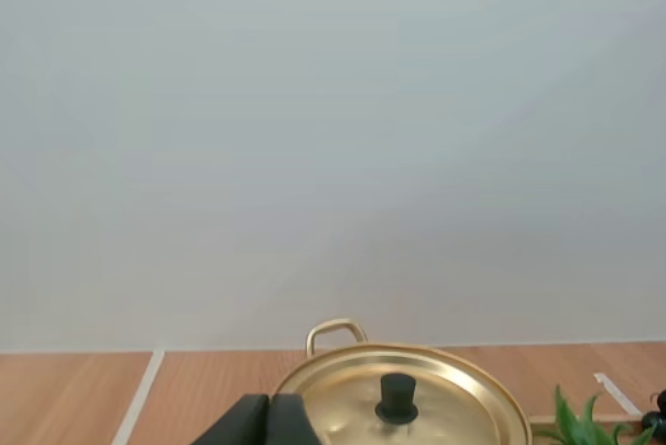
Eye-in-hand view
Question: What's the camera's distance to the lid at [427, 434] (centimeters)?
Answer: 31.2 centimeters

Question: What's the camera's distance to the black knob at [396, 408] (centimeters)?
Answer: 31.7 centimeters

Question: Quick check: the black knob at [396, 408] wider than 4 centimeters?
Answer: nope

